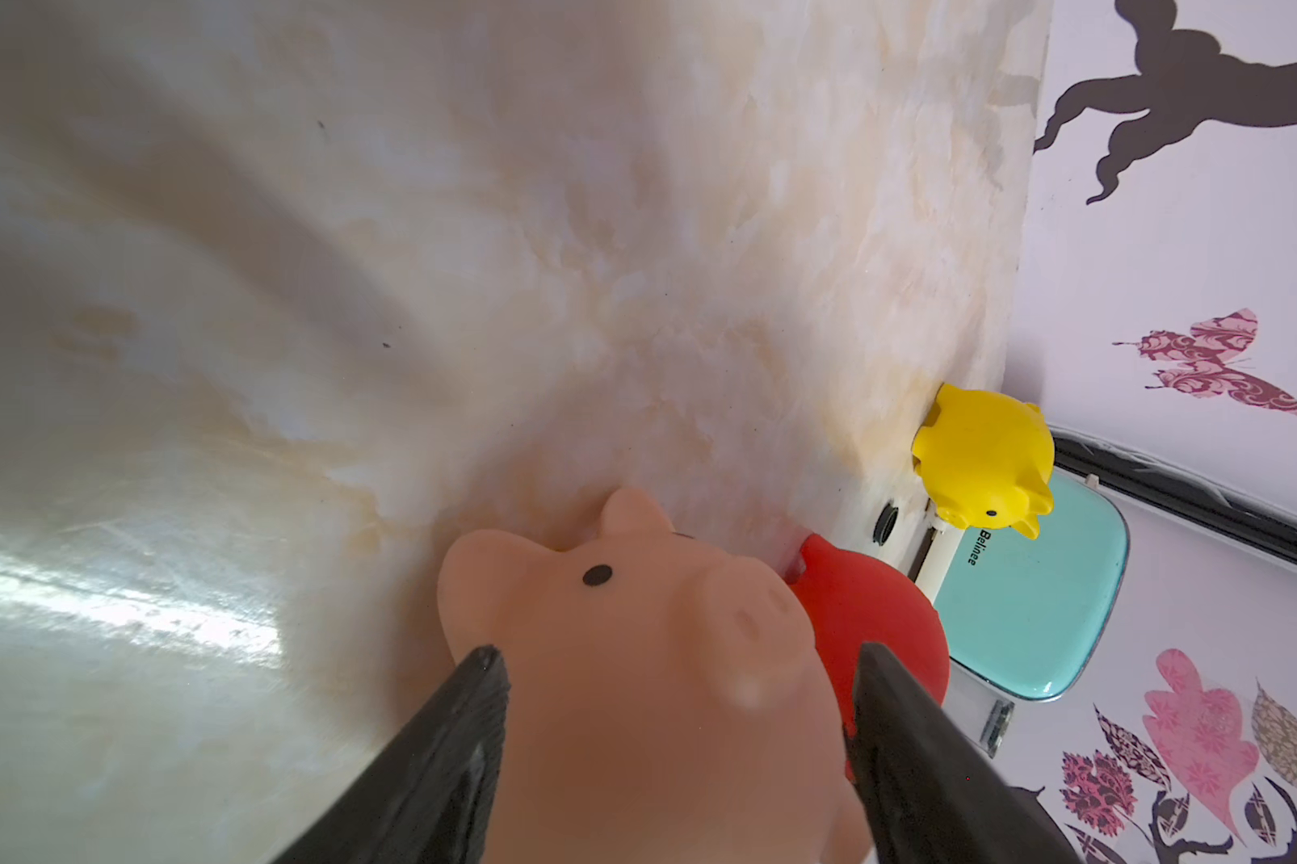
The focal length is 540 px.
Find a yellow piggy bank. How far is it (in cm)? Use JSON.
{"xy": [983, 450], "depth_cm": 45.6}
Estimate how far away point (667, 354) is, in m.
0.188
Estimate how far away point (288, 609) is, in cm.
11.9
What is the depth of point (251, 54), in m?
0.086
